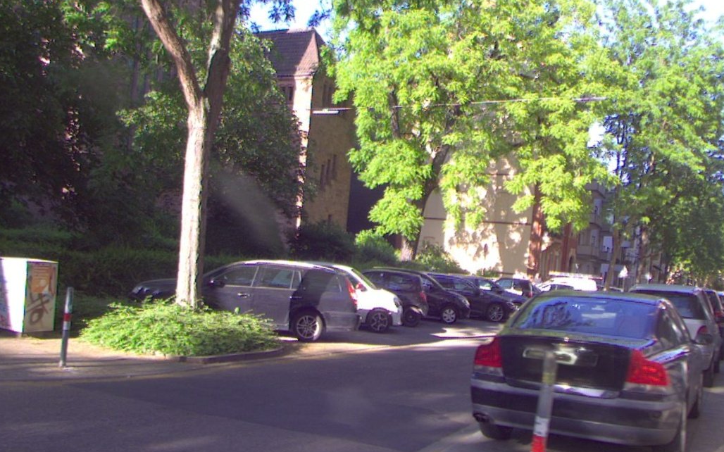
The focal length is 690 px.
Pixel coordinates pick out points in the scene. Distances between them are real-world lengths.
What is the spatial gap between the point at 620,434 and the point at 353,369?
234 inches

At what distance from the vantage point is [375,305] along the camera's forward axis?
17.1 m

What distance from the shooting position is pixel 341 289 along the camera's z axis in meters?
14.1

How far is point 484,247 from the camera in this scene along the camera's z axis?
51117 millimetres

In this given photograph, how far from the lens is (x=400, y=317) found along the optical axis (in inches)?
680

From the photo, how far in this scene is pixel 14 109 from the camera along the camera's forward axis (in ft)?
50.2

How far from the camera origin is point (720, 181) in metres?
53.9

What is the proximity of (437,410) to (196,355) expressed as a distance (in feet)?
13.7

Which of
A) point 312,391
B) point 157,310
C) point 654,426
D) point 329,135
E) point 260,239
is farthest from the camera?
point 329,135

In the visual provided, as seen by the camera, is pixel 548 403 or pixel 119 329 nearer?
pixel 548 403

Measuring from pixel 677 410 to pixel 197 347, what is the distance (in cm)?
720

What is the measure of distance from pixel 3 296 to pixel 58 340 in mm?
979

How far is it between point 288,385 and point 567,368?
4434 mm

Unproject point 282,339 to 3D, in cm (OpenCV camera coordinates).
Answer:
(-148, 203, 1291)

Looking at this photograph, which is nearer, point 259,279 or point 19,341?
point 19,341

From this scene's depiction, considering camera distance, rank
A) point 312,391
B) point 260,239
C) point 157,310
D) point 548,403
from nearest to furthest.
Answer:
point 548,403, point 312,391, point 157,310, point 260,239

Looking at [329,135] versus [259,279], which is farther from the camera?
[329,135]

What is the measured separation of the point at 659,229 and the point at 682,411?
60516 mm

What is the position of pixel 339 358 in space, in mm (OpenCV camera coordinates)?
(-384, 2232, 12012)

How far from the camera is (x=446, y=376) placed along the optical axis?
10555 mm

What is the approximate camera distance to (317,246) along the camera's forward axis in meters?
27.8

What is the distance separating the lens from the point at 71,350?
996 cm

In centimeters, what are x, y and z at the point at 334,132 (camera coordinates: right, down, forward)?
(-170, -556, 4421)
